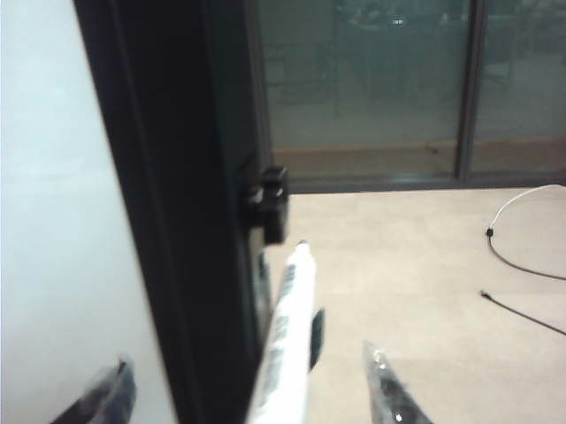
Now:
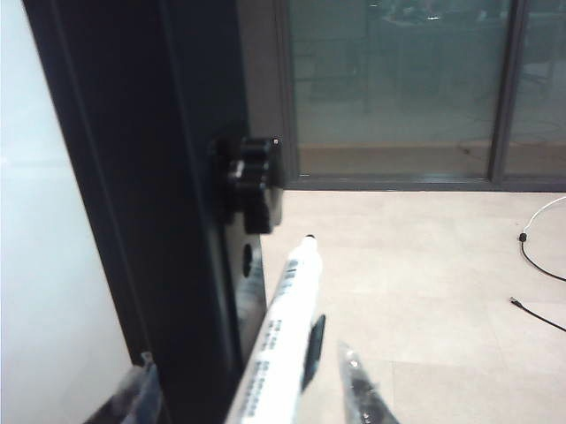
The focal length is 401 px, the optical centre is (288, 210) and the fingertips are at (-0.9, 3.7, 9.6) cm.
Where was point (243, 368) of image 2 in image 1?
[260, 355]
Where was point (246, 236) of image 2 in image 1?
[262, 247]
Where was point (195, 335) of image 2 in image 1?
[225, 327]
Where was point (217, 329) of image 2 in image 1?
[244, 322]
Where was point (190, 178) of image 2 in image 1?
[227, 204]
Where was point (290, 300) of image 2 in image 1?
[293, 299]
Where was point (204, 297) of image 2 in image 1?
[233, 296]
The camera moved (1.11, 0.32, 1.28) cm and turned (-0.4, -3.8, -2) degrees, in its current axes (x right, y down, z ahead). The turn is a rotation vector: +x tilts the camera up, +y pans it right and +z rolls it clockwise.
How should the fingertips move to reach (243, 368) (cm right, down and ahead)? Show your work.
In image 1: (260, 355)
Lens distortion: small
Without the rotation = (260, 355) rotated by (0.4, 3.8, 2) degrees = (282, 351)
Disparity in x = 282 - 243 = 39 px
Pixels from centre = 282 - 288 = -6 px
Depth = (focal length * move right - pixels from centre * move ahead) / disparity = (401 * 1.11 - (-6) * 1.28) / 39 = (445.11 - (-7.68)) / 39 = 452.79 / 39 = 11.6 cm
Right of the camera = (x - centre x) * depth / focal length = (243 - 288) * 11.6 / 401 = -1.3 cm
Down from the camera = (y - centre y) * depth / focal length = (368 - 210) * 11.6 / 401 = 4.6 cm
From the fingertips = (right, down, depth) - fingertips = (-1.3, 4.6, 11.6) - (-0.9, 3.7, 9.6) = (-0.4, 0.9, 2.0) cm
Would closing now pinch that exact spot? maybe
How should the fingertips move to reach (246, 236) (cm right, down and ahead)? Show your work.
In image 1: (262, 247)
Lens distortion: small
Without the rotation = (262, 247) rotated by (0.4, 3.8, 2) degrees = (287, 244)
Disparity in x = 287 - 246 = 41 px
Pixels from centre = 287 - 288 = -1 px
Depth = (focal length * move right - pixels from centre * move ahead) / disparity = (401 * 1.11 - (-1) * 1.28) / 41 = (445.11 - (-1.28)) / 41 = 446.39 / 41 = 10.9 cm
Right of the camera = (x - centre x) * depth / focal length = (246 - 288) * 10.9 / 401 = -1.1 cm
Down from the camera = (y - centre y) * depth / focal length = (236 - 210) * 10.9 / 401 = 0.7 cm
From the fingertips = (right, down, depth) - fingertips = (-1.1, 0.7, 10.9) - (-0.9, 3.7, 9.6) = (-0.2, -3.0, 1.3) cm
Would closing now pinch that exact spot? no
